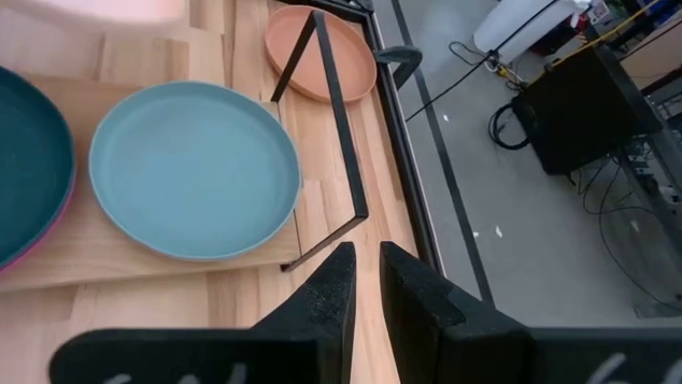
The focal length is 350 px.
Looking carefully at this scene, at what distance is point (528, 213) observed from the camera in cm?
207.7

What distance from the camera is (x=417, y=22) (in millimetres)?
2471

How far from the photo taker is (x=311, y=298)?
68mm

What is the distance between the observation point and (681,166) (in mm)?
2054

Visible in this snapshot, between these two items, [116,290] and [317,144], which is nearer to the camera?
[116,290]

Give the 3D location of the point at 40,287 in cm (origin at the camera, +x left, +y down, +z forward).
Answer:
(23.0, 7.3, 26.3)

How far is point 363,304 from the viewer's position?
16.42 inches

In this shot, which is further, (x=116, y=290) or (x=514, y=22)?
(x=514, y=22)

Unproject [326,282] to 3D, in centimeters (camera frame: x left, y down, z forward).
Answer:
(0.3, 2.0, 7.6)

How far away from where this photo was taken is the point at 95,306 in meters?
0.300

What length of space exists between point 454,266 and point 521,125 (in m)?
1.321

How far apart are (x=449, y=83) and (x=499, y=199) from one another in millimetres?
837

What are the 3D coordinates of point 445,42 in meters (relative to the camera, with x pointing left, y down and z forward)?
(-0.753, -1.072, 2.513)

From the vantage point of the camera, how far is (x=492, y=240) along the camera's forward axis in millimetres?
1841

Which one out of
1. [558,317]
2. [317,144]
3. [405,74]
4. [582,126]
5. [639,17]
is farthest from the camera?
[639,17]

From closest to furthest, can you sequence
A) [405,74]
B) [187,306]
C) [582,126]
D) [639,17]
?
[187,306] < [405,74] < [582,126] < [639,17]

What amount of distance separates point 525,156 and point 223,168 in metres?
2.407

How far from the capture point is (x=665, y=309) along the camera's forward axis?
2.230 metres

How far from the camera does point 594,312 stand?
6.438ft

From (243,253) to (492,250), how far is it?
5.756 ft

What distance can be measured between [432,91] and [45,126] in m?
2.148

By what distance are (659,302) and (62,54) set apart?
3.183m

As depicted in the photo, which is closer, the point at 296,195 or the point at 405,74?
the point at 296,195
